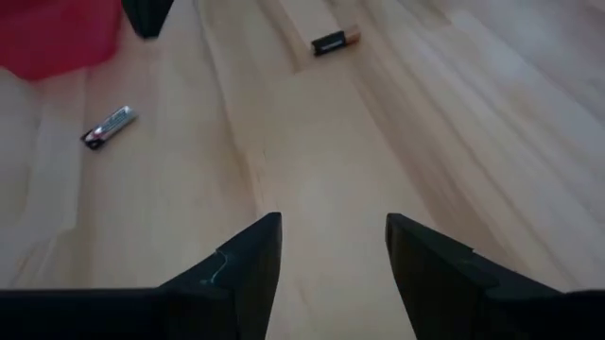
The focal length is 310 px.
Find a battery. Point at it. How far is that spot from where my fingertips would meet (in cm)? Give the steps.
Where the fingertips would meet: at (335, 224), depth ≈ 10.9 cm
Battery: at (101, 132), depth ≈ 27.3 cm
Forward = object depth - fingertip depth = 27.3 - 10.9 = 16.4 cm
Right of the fingertips ≈ -19.4 cm
Down from the fingertips ≈ -5.4 cm
Distance = √(forward² + right² + down²) = √(16.4² + (-19.4)² + (-5.4)²) = 26.0 cm
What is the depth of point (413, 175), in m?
0.220
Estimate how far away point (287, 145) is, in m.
0.249
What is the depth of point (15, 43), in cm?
30.4
